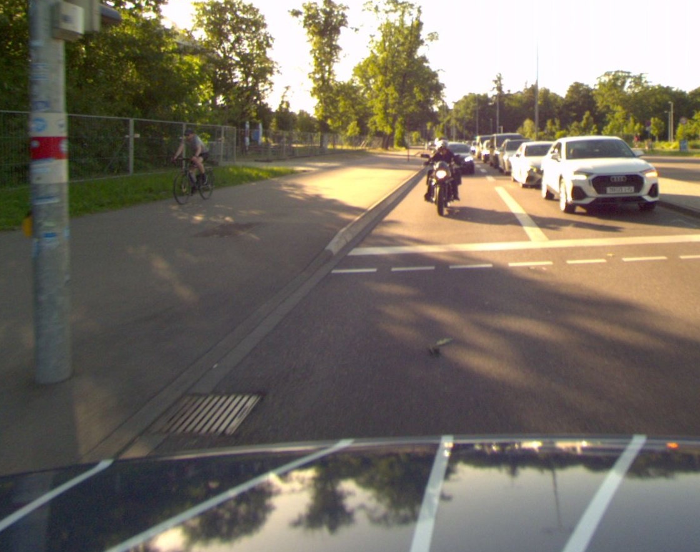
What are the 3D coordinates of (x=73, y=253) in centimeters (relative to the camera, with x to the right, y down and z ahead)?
(-371, -41, 878)

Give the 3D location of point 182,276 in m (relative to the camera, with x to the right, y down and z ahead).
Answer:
(-1.95, -0.05, 7.52)

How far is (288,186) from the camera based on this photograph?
1863 cm

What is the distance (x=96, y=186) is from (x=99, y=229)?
590cm

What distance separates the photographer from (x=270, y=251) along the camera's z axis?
28.4ft

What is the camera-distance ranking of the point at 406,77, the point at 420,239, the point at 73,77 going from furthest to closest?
the point at 406,77 → the point at 73,77 → the point at 420,239

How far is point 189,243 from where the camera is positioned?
9290 mm

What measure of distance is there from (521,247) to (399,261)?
5.92 ft

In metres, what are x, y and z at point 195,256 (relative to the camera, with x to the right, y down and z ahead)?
(-2.05, -0.33, 8.46)

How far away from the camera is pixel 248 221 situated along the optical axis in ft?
37.0

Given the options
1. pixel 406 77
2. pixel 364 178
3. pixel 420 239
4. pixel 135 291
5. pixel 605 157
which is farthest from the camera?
pixel 406 77

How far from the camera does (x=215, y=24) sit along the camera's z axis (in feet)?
213

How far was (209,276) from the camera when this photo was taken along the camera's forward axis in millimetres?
7564

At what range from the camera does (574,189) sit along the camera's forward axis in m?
10.1

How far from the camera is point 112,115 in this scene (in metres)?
20.1

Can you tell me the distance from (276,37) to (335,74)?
839 cm

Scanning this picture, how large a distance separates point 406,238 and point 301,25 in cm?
7266

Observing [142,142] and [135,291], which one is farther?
[142,142]

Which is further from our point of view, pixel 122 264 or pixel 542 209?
pixel 542 209

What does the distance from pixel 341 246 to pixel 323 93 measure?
63.8m

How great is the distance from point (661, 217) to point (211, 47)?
7054 centimetres

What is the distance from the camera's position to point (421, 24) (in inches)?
2777

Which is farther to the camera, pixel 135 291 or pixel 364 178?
pixel 364 178
